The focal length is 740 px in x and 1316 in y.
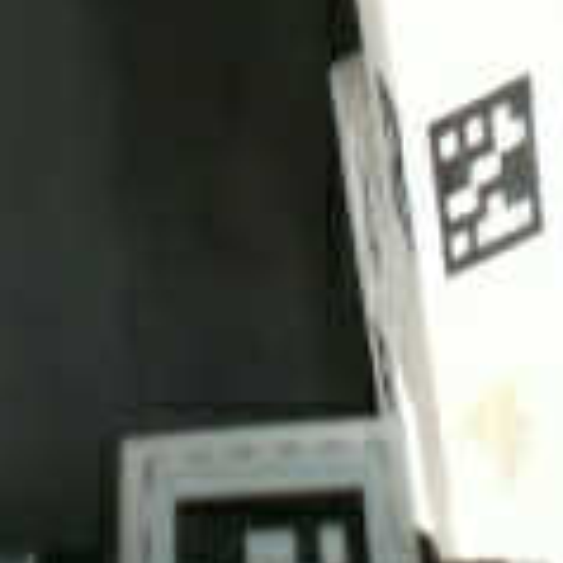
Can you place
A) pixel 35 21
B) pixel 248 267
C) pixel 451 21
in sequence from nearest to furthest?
pixel 451 21, pixel 35 21, pixel 248 267

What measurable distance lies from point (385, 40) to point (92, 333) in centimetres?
14.7

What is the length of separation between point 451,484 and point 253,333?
11.2cm

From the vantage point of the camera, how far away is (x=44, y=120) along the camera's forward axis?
0.771 feet

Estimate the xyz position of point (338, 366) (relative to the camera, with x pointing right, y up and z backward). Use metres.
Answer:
(0.020, -0.017, -0.275)

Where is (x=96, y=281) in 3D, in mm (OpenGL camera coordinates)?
(-63, 0, -252)

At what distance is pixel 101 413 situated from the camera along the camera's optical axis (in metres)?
0.266

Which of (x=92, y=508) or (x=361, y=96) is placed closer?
(x=361, y=96)

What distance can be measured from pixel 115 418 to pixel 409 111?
0.511 ft

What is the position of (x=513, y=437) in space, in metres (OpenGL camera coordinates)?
(0.046, -0.017, -0.155)

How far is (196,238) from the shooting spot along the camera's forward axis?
25.4 cm

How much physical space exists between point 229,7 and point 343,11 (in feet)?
0.120

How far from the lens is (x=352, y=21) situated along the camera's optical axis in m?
0.241

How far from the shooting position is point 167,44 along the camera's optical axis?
0.235 meters

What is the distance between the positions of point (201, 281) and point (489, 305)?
0.405ft

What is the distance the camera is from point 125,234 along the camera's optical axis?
0.249m

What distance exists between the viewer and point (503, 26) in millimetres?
142

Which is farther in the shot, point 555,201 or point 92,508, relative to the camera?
point 92,508

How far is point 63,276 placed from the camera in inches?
9.84

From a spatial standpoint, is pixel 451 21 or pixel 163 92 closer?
pixel 451 21

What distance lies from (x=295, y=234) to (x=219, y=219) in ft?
0.087

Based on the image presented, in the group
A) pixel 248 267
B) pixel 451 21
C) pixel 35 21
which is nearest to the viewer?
pixel 451 21

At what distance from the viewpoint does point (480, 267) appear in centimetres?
15.4
